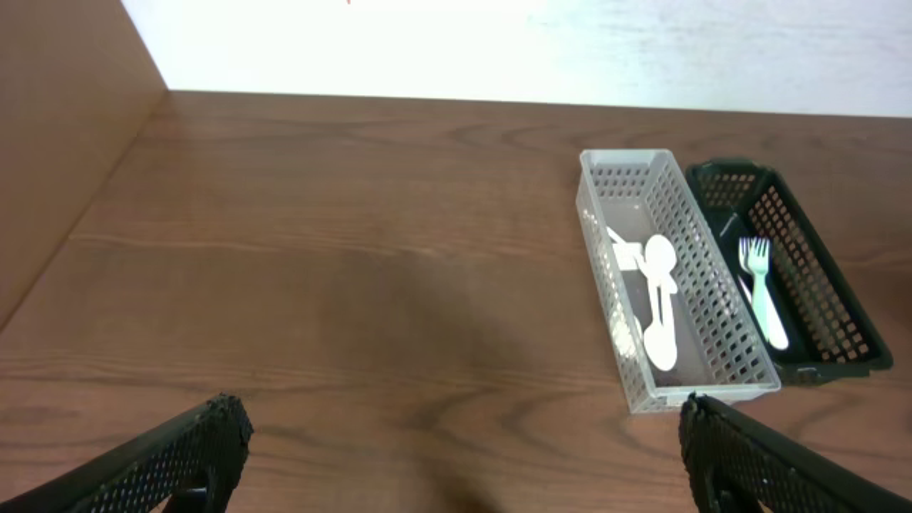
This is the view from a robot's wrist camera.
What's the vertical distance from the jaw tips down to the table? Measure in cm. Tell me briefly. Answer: I'd estimate 40.3 centimetres.
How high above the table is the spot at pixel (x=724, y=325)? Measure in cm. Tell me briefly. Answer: It's 6.0 centimetres up.
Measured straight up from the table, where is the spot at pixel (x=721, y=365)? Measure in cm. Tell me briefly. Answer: Its height is 3.0 centimetres.
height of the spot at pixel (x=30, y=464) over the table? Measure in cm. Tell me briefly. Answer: It's 0.0 centimetres up.
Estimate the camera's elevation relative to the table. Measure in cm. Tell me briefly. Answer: It's 50.0 centimetres up.
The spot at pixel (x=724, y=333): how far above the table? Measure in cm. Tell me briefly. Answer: It's 5.6 centimetres up.
